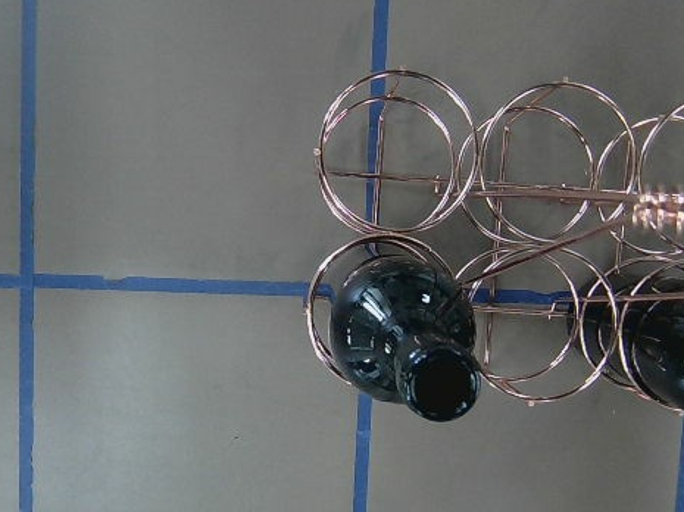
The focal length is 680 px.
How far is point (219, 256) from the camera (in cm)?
48.4
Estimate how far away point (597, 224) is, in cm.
48.3
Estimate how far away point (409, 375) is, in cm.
24.1
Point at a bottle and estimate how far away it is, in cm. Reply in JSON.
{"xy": [393, 302], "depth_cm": 32.0}
